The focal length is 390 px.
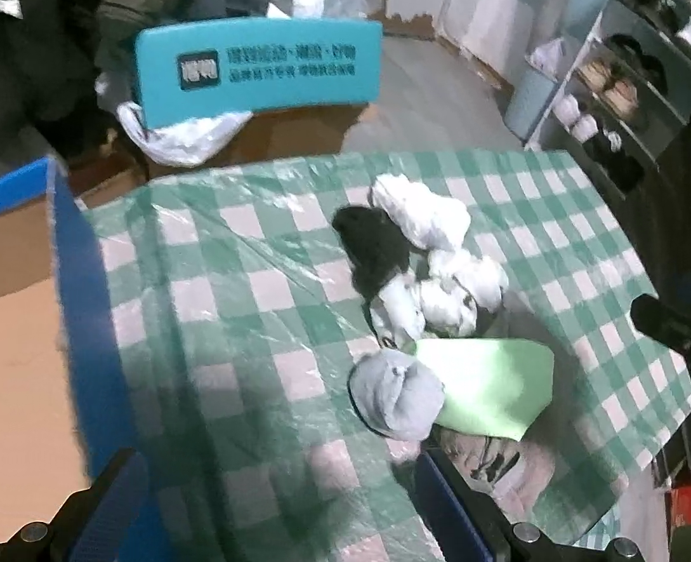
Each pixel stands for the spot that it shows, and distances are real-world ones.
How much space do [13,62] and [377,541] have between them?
664mm

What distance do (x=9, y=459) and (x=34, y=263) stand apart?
152 mm

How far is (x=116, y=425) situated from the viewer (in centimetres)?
16.1

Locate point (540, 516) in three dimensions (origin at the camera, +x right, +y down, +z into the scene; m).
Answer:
(0.161, 0.169, 0.233)

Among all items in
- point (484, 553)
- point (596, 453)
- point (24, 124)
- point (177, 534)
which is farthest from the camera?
point (24, 124)

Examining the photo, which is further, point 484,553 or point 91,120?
point 91,120

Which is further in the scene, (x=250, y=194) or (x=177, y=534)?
(x=250, y=194)

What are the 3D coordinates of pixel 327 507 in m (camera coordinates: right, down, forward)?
(-0.007, 0.140, 0.215)

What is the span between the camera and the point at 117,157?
64.3 centimetres

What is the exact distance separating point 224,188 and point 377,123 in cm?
88.9

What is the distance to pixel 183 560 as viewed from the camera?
0.561 feet

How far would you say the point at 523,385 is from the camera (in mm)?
232

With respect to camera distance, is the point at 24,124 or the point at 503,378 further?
the point at 24,124

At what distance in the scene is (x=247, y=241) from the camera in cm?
30.5

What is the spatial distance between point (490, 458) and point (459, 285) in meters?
0.140

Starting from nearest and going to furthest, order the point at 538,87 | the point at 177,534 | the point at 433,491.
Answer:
the point at 433,491 → the point at 177,534 → the point at 538,87

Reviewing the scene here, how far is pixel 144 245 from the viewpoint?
0.275 metres

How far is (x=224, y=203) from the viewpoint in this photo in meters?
0.316

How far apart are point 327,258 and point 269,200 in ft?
0.236

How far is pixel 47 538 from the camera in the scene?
1.89 inches

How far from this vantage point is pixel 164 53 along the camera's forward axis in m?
0.380

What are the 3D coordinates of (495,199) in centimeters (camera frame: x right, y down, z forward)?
(17.5, -9.8, 42.3)

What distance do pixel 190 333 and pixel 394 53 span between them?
1.611 m
